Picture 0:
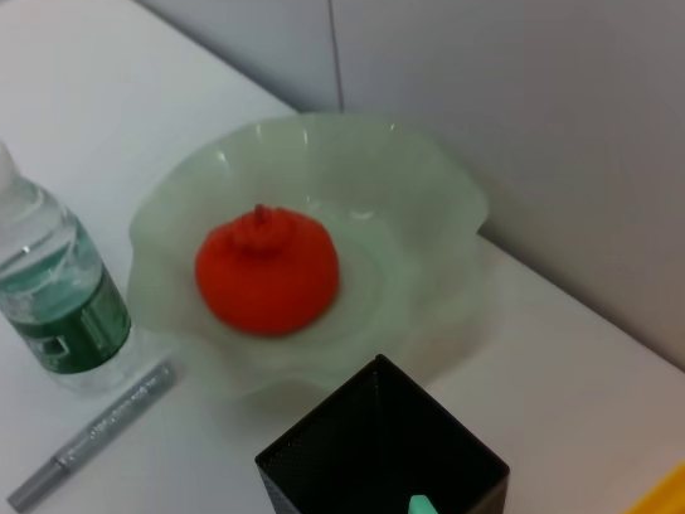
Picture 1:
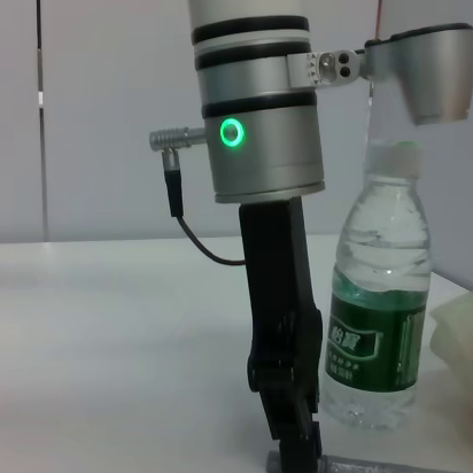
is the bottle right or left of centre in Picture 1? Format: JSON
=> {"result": "right"}
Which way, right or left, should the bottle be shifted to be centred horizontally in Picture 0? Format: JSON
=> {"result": "right"}
